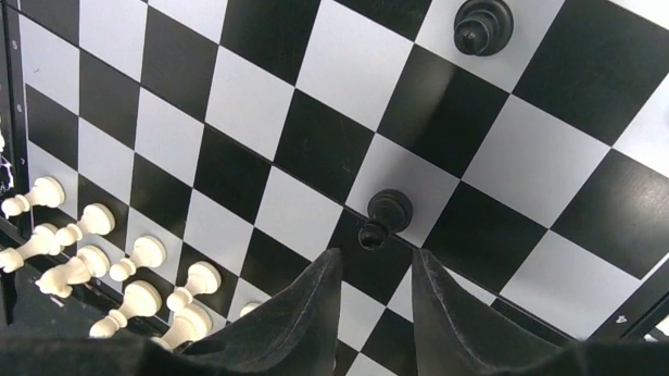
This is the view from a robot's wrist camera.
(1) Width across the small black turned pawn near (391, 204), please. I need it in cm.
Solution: about 1.3 centimeters
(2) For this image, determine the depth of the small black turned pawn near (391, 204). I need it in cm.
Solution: about 15.8 centimeters
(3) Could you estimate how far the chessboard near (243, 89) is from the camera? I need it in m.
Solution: about 0.166 meters
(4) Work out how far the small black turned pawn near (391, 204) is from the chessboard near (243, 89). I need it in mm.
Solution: about 67 millimeters
